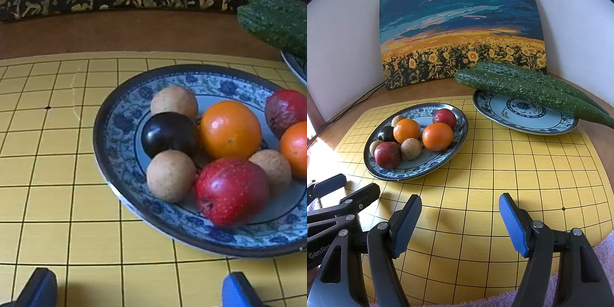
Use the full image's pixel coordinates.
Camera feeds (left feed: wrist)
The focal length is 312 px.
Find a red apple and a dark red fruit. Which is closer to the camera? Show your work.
Red apple: pixel (231, 192), depth ≈ 11.8 cm
Dark red fruit: pixel (288, 106), depth ≈ 15.8 cm
Depths: 11.8 < 15.8
Answer: red apple
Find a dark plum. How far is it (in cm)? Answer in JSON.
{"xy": [169, 135], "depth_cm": 14.4}
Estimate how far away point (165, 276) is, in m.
0.129
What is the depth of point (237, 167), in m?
0.121
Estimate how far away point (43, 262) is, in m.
0.130
